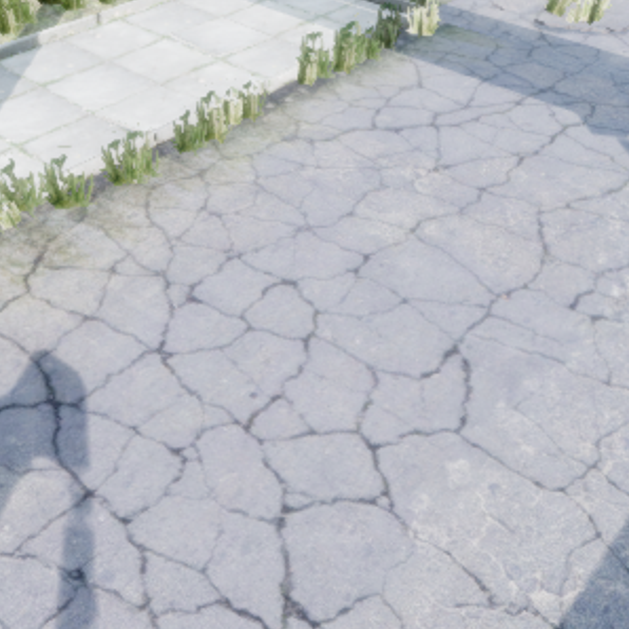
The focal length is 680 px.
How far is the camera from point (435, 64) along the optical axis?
9037 mm

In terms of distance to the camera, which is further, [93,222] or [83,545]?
[93,222]

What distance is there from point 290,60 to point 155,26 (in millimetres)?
2133

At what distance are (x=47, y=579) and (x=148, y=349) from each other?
1895 millimetres

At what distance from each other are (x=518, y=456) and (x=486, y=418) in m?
0.35

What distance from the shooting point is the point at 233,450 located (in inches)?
170

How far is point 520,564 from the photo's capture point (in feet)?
12.6

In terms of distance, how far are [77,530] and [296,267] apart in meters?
2.90

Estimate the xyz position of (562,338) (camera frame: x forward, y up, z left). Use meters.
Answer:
(5.33, -0.22, -1.85)

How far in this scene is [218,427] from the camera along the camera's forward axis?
14.6 ft

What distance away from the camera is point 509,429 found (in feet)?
15.1

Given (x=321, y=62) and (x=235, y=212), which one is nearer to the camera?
(x=235, y=212)

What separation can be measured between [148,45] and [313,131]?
3.08m

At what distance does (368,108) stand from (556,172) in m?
2.19

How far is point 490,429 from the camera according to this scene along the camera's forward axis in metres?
4.60

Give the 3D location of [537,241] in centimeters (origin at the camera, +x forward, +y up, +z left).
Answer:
(627, 59, -193)

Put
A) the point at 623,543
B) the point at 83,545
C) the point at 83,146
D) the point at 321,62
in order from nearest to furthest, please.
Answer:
1. the point at 83,545
2. the point at 623,543
3. the point at 83,146
4. the point at 321,62

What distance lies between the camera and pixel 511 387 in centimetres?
490

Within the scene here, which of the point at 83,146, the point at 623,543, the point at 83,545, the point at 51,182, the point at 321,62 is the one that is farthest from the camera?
the point at 321,62

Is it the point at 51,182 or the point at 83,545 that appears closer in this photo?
the point at 83,545

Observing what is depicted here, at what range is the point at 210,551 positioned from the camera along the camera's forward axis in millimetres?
3745

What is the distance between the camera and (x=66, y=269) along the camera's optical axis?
562 centimetres

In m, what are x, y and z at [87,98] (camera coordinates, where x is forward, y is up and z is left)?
(7.98, 2.45, 2.66)
